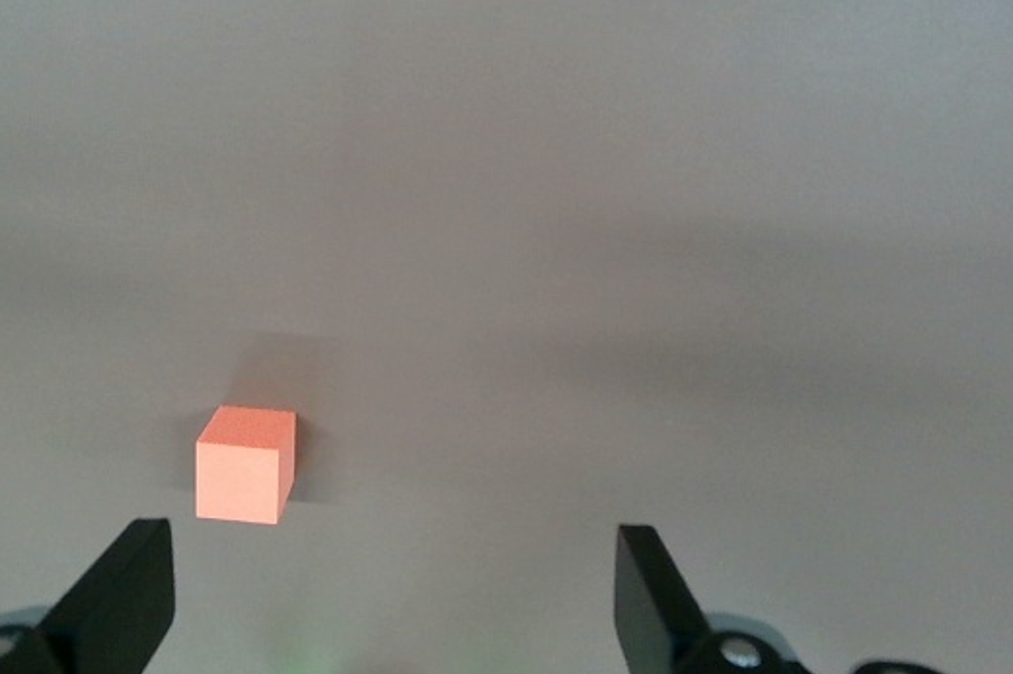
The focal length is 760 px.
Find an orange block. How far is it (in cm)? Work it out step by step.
Position in the image: (244, 447)
Edge pixels: (243, 520), (247, 407)
Apparent size = sqrt((247 - 243)**2 + (520 - 407)**2) = 113 px
True size ~ 8.4 cm
Depth = focal length * true size / apparent size = 760 * 8.4 / 113 = 56.5 cm
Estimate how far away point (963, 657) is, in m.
0.66
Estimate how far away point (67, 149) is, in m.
0.53
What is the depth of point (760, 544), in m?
0.63
